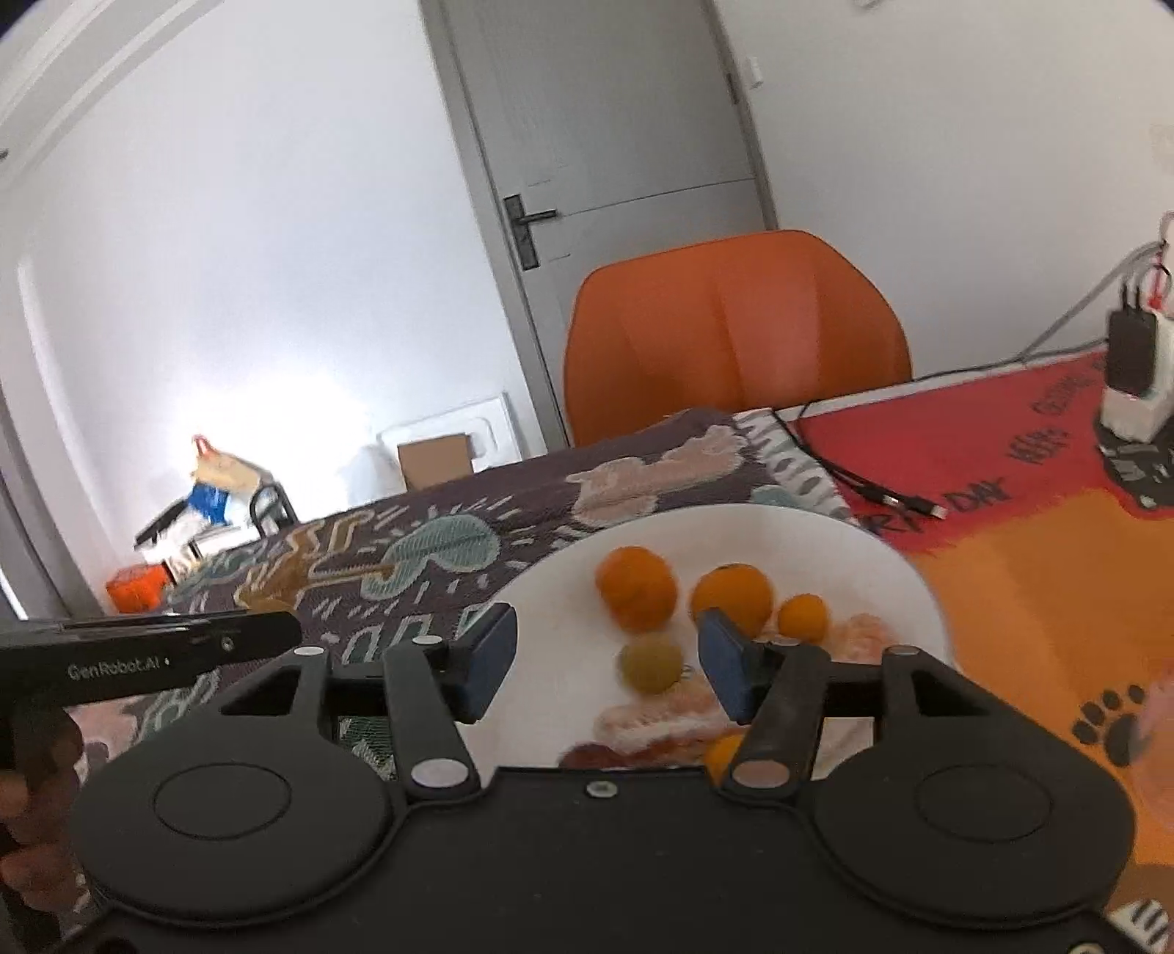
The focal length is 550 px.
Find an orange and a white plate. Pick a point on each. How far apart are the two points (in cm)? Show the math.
Orange: at (637, 584), depth ≈ 25.3 cm
White plate: at (560, 684), depth ≈ 23.9 cm
Offset across the image ≈ 5.7 cm
Depth offset = 25.3 - 23.9 = 1.4 cm
Distance = √(offset across the image² + depth offset²) = √(5.7² + 1.4²) = 5.9 cm
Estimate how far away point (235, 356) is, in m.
1.594
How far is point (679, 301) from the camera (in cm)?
73.2
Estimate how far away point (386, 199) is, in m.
1.437
